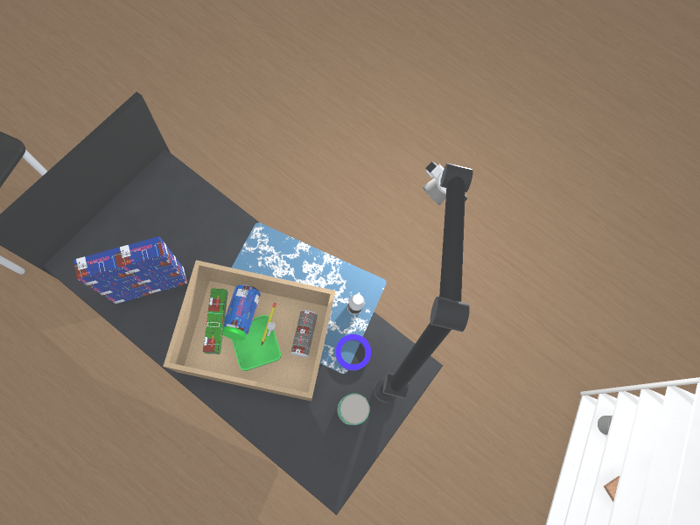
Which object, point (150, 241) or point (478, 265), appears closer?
point (150, 241)

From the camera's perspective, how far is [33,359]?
86.10 inches

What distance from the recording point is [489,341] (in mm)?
2360

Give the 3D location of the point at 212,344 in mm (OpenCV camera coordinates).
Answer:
(-378, 225, 1458)

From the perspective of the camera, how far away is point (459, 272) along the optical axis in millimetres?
1001

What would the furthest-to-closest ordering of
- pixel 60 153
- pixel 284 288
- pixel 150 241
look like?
pixel 60 153, pixel 284 288, pixel 150 241

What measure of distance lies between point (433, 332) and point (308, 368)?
0.67 m

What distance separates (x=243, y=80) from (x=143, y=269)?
1.55 m

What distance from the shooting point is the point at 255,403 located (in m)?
1.55

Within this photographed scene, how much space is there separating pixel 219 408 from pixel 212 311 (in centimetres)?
28.7

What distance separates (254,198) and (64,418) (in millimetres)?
1209

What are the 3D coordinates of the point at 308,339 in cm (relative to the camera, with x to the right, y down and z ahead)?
(-12.2, 22.6, 156.5)

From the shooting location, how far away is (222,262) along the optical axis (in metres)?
1.67

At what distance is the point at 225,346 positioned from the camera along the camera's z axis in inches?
62.46

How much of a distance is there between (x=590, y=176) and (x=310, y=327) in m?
1.81

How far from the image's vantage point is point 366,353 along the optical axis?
1592 millimetres

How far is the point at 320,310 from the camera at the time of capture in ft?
5.39

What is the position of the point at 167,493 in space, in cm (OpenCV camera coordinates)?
(-71.4, 90.6, 208.0)

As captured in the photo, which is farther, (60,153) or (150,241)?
(60,153)

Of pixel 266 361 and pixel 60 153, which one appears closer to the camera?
pixel 266 361

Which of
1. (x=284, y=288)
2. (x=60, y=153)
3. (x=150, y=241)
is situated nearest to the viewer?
(x=150, y=241)

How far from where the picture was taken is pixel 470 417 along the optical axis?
2.26 meters

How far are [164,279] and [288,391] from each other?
49.1cm
